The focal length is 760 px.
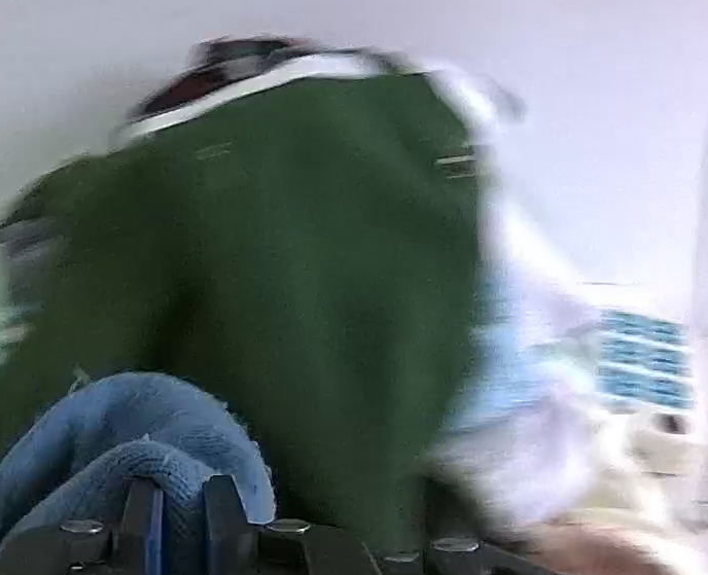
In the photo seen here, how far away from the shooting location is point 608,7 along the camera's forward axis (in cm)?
53.1

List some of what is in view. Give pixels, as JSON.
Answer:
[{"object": "blue sweater", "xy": [128, 438]}]

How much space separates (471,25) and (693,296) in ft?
1.15

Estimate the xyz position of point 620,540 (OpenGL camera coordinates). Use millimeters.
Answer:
(125, -112, -321)

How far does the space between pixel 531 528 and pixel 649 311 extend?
0.42 metres

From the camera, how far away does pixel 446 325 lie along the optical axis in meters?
0.30

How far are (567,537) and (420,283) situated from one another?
0.14 meters

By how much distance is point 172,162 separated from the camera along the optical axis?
300 mm

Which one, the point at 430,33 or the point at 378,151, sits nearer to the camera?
the point at 378,151

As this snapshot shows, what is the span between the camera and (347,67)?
36.2cm

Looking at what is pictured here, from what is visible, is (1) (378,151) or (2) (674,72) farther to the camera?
(2) (674,72)

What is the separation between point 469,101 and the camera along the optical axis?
0.39 m

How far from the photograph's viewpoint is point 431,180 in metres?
0.33

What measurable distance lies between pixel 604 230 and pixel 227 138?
42.1 centimetres

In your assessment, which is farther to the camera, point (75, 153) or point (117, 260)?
point (75, 153)

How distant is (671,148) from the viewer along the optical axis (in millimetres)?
603

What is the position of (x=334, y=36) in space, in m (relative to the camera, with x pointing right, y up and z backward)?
(-0.008, 0.169, -0.500)

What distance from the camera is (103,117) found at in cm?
49.1
